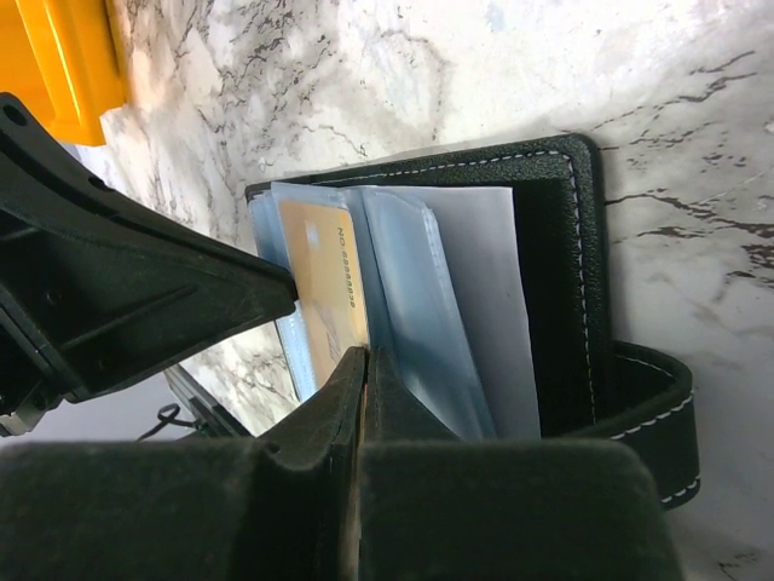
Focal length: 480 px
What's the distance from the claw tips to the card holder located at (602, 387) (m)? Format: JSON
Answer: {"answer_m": 0.074}
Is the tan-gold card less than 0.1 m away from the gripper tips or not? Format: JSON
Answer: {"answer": true}
